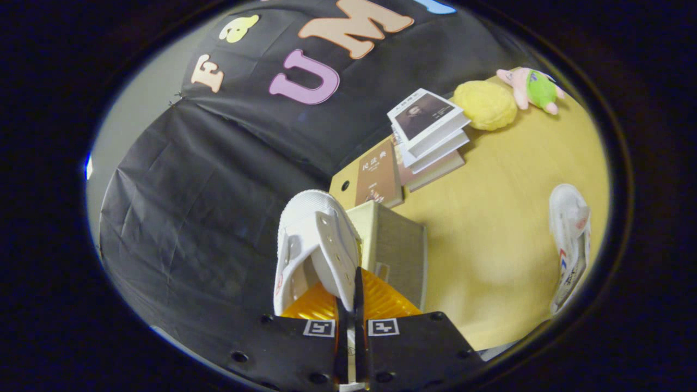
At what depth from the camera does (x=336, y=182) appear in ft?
2.919

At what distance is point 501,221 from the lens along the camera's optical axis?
9.24 inches

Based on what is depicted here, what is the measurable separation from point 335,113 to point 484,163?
715 mm

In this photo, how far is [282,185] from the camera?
94.1 centimetres

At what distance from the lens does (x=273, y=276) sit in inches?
28.28

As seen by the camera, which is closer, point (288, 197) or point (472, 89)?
point (472, 89)

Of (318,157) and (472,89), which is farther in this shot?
(318,157)

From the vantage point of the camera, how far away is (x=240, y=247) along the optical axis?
685mm

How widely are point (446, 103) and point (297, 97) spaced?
696 millimetres

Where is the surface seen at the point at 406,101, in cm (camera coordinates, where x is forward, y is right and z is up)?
(47.9, 17.5, 38.3)

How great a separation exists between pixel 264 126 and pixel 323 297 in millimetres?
1073

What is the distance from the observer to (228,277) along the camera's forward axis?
58.2cm

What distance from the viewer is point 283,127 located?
2.835ft

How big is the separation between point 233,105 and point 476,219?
1.240m

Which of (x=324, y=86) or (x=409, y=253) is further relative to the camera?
(x=324, y=86)

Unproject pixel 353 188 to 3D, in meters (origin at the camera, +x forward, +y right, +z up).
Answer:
(0.719, 0.000, 0.067)

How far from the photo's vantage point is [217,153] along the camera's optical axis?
755 millimetres
